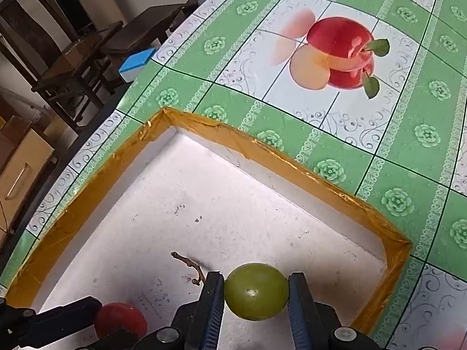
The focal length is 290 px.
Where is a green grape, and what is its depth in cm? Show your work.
Pixel: (257, 293)
Edges: (256, 262), (256, 320)
Size in pixels = 320 - 262 = 58 px
True size: about 2.4 cm
Depth = focal length * true size / size in pixels = 290 * 2.4 / 58 = 12.0 cm
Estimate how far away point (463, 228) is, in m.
0.152
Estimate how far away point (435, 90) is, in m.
0.200
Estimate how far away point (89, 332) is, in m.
0.168
